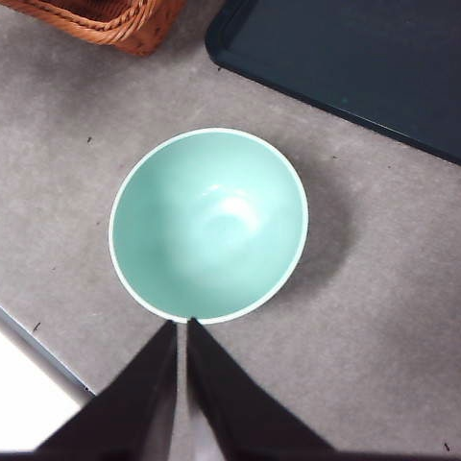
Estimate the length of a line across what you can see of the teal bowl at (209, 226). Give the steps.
Actual size ~ 11.4 cm
Edges: (109, 226), (307, 226)
Size in pixels = 307 - 109 = 198 px
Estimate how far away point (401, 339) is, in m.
0.251
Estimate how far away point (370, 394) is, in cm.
24.9
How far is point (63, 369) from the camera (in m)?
0.320
